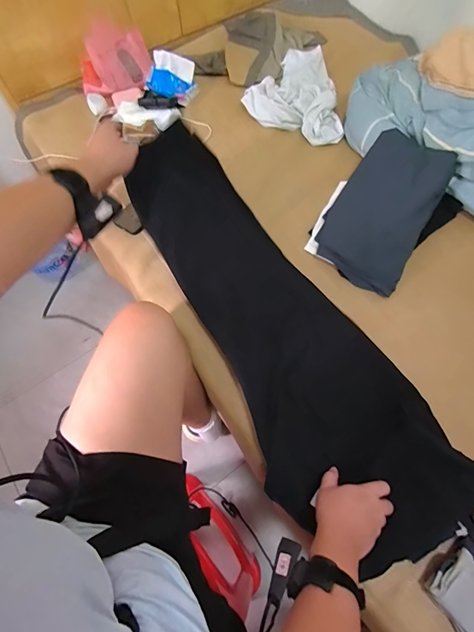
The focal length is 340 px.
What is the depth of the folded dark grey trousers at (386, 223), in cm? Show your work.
Opposite edges: (420, 144), (347, 279)
Real size ≈ 33.6 cm
Size in pixels = √((420 - 347)² + (279 - 144)²) = 153 px
Distance = focal length × real size / size in pixels = 340 × 33.6 / 153 = 74.7 cm
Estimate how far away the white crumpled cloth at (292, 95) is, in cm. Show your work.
Opposite edges: (240, 99), (336, 99)
Real size ≈ 27.6 cm
Size in pixels = 336 - 240 = 96 px
Distance = focal length × real size / size in pixels = 340 × 27.6 / 96 = 97.8 cm
